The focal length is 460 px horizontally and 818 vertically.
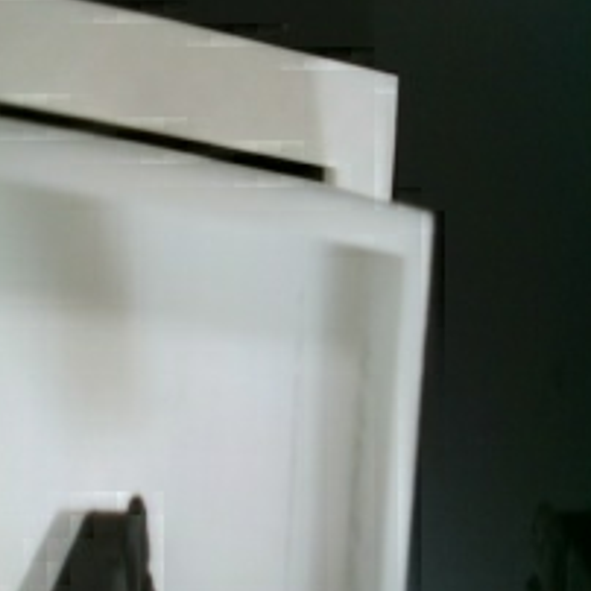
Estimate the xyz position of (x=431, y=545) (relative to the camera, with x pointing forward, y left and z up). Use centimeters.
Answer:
(21.3, -6.3, -6.5)

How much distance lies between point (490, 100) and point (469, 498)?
102mm

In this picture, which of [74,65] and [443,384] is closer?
[74,65]

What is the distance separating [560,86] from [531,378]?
0.244ft

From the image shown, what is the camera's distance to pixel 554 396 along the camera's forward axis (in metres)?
0.213

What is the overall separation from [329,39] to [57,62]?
0.098 metres

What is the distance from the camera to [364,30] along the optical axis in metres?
0.188

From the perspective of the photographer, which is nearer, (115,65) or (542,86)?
(115,65)

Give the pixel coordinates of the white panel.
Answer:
[182,358]

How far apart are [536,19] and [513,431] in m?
0.104

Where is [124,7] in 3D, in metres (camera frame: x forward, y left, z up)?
(0.177, 0.064, 0.061)

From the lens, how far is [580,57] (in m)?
0.199

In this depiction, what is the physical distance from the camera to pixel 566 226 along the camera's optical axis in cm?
20.6

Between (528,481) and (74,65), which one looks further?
(528,481)

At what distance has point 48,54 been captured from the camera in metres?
0.150

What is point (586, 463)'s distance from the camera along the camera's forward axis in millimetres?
218

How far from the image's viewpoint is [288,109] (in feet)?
0.524

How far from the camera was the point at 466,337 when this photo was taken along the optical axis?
20.6 centimetres
